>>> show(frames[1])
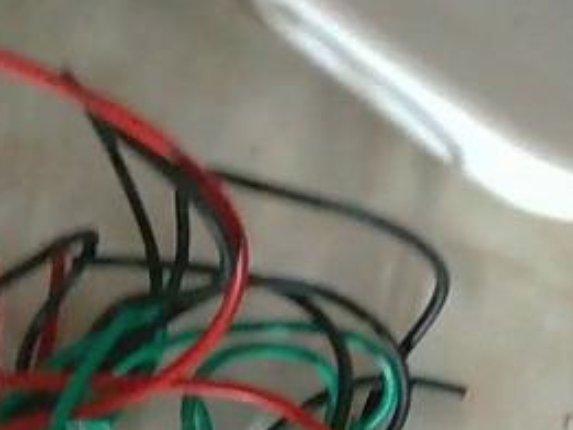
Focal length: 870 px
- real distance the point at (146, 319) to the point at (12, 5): 105 millimeters
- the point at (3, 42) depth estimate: 245 millimeters
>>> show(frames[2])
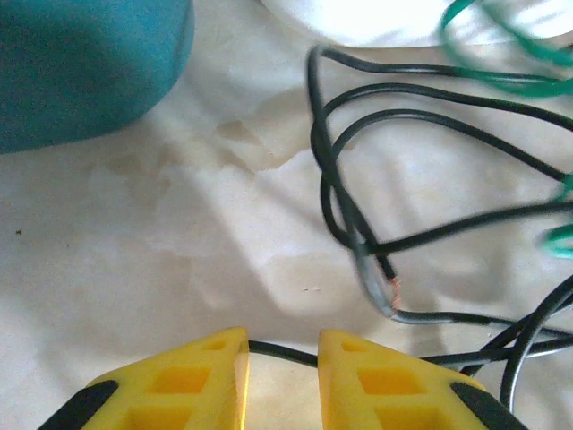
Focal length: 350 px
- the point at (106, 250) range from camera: 104 millimeters
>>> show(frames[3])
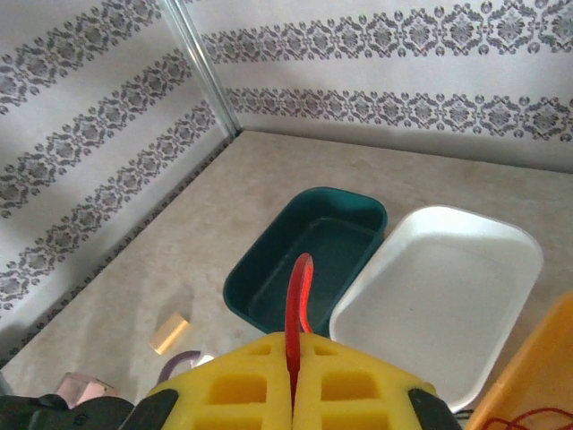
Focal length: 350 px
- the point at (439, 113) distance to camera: 598 millimeters
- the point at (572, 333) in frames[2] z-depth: 105 millimeters
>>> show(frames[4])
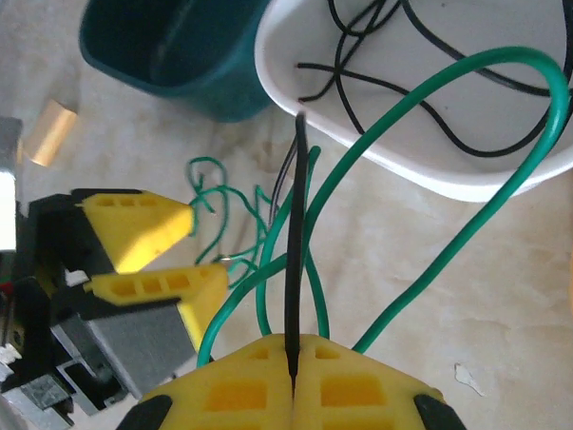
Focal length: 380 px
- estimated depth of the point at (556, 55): 187 millimeters
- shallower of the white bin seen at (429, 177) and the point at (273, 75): the white bin seen at (429, 177)
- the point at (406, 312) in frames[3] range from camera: 449 millimeters
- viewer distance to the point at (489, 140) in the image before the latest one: 579 millimeters
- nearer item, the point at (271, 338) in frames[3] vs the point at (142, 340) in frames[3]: the point at (271, 338) in frames[3]
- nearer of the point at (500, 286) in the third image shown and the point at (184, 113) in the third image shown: the point at (500, 286) in the third image shown
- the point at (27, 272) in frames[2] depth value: 101 millimeters
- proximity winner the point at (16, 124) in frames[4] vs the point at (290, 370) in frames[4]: the point at (290, 370) in frames[4]
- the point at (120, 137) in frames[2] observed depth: 114 millimeters
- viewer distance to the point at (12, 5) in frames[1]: 248 millimeters
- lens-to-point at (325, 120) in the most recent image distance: 164 millimeters
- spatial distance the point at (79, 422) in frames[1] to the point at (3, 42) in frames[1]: 114 millimeters
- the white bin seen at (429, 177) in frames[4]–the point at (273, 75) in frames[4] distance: 97 millimeters
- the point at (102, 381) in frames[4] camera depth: 161 millimeters
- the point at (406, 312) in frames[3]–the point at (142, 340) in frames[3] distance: 402 millimeters
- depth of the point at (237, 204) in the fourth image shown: 254 millimeters
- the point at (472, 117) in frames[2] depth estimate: 125 millimeters
